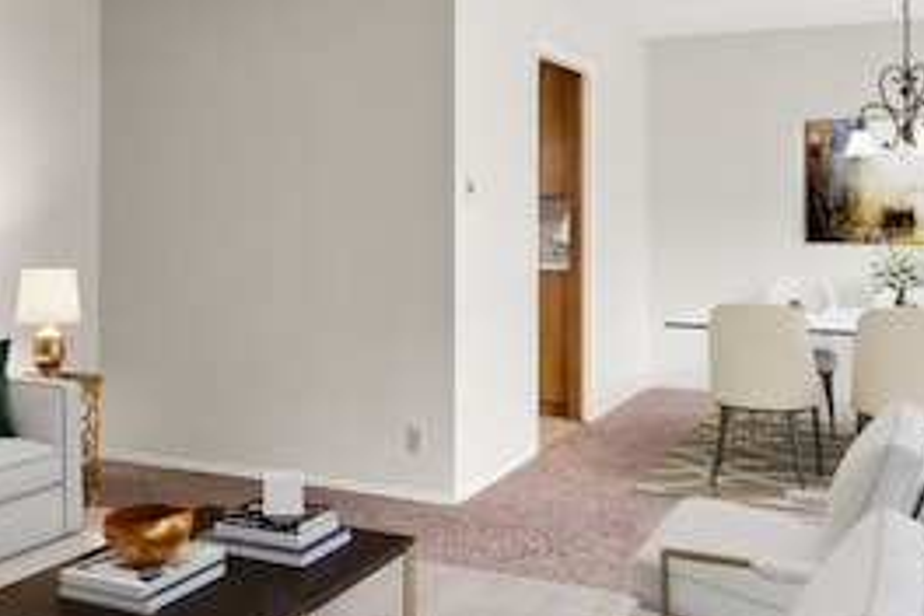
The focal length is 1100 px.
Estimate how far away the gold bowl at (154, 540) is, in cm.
281.1
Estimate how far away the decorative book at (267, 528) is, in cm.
317.3
